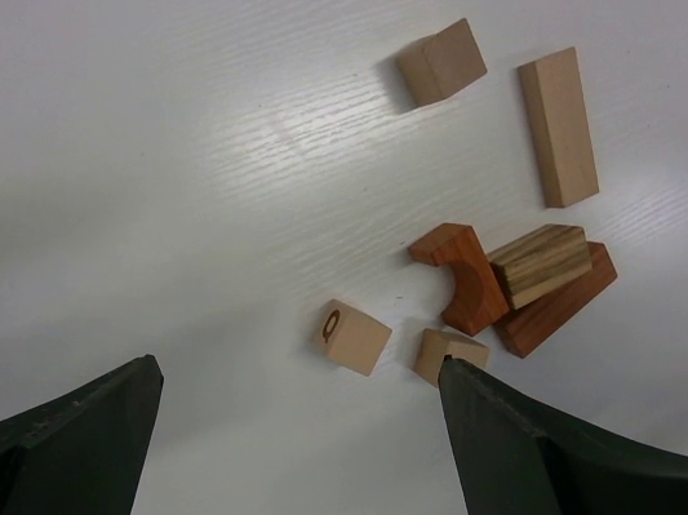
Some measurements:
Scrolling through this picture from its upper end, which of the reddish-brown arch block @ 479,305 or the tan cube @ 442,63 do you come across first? the tan cube
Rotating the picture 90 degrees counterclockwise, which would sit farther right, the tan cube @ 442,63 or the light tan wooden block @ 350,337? the light tan wooden block
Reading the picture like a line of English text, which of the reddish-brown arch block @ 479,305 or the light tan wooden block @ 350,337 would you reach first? the light tan wooden block
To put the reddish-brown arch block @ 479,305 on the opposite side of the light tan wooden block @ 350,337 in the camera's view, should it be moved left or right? left
